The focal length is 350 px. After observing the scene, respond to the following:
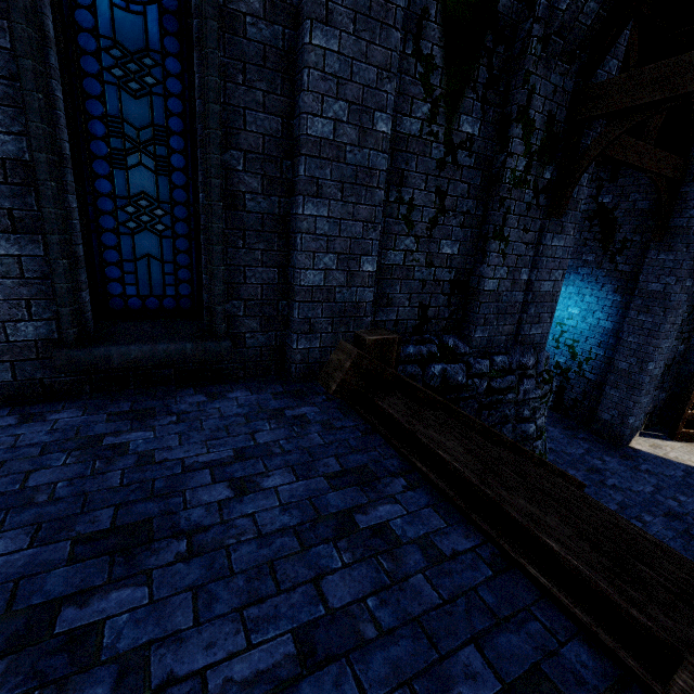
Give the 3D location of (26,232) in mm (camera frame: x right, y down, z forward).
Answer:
(-2713, -968, 2938)

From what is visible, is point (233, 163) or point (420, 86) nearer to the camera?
point (233, 163)

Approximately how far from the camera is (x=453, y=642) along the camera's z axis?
158 cm

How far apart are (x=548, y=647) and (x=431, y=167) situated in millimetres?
4711

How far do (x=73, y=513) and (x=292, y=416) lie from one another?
175 cm

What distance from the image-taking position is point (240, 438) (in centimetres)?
297

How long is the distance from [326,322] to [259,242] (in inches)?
46.1

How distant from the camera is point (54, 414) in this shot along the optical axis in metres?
3.08

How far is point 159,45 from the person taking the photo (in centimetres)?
329

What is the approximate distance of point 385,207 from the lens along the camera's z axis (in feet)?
14.4

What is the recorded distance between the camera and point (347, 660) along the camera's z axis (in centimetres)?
147

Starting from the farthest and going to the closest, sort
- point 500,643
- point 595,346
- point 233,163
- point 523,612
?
point 595,346
point 233,163
point 523,612
point 500,643

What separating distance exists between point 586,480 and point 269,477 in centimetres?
819

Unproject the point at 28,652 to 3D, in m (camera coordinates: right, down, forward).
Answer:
(-1.29, 1.24, 1.41)

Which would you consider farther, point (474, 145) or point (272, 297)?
point (474, 145)

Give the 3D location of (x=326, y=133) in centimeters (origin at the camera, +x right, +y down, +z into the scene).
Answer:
(-20, -216, 352)

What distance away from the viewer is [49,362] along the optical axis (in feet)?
10.8

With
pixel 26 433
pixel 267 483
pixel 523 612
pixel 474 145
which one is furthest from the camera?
pixel 474 145

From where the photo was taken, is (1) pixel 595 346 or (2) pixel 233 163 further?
(1) pixel 595 346

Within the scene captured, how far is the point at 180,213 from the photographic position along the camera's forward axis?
3.78 metres

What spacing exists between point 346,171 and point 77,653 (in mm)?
4040

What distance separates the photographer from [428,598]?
1766 millimetres

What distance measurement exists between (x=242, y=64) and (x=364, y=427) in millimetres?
3618
